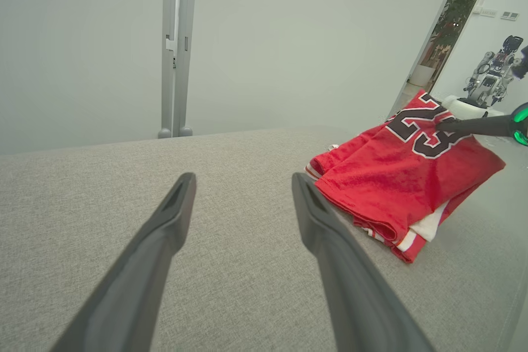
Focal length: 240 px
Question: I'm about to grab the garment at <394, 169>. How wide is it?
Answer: Approximately 19.2cm

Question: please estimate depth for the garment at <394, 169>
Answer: Approximately 31.9cm

